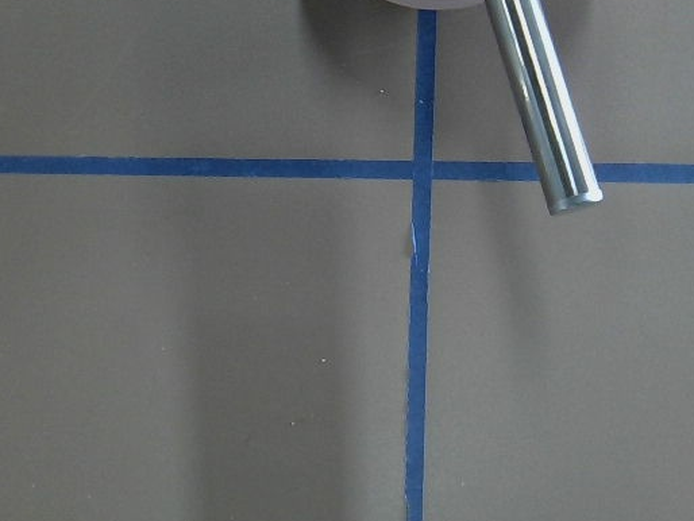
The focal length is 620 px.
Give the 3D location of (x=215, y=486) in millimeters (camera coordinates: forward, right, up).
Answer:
(356, -73, -126)

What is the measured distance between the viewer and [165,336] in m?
0.353

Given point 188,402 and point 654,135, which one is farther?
point 188,402

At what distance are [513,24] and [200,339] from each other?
0.231 m

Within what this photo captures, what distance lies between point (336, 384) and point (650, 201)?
19.1 cm

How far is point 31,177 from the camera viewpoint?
0.355 m

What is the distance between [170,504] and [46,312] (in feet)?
0.421

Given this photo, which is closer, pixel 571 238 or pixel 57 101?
pixel 571 238

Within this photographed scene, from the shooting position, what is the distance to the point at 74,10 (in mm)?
345

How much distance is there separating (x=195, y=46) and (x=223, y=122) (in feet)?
0.141

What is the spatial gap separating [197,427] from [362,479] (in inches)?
3.78

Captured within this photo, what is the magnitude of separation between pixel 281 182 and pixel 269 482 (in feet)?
0.544

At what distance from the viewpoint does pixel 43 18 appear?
34.7 centimetres

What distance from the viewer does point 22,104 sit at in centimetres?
35.3

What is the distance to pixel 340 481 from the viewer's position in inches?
13.64

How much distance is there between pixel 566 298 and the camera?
1.062 ft

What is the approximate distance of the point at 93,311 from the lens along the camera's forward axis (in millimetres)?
357

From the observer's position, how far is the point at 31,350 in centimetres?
36.3

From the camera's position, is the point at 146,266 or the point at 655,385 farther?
the point at 146,266

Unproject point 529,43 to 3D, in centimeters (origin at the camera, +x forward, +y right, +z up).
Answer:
(21.6, 6.5, 7.7)

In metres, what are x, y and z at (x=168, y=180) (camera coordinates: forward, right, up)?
(0.346, -0.097, 0.044)
